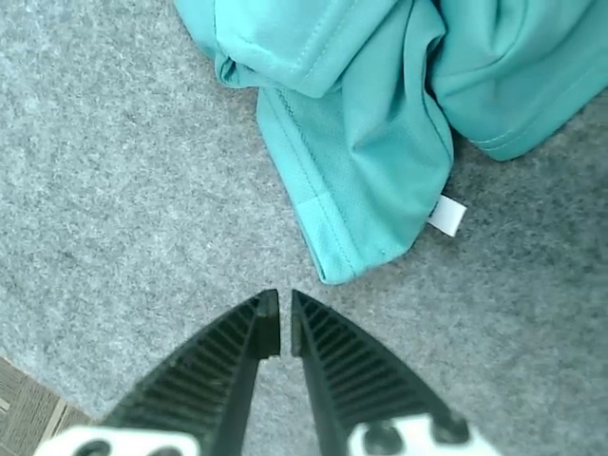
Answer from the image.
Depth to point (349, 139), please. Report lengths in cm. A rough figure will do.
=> approx. 18 cm
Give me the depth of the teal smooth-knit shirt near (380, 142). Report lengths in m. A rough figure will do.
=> approx. 0.18 m
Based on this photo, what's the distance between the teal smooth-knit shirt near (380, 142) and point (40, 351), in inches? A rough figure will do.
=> approx. 9 in
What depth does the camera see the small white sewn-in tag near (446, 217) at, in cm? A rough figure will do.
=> approx. 18 cm
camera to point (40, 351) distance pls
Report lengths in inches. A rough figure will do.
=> approx. 10 in
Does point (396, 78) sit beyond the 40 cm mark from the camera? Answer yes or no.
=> no
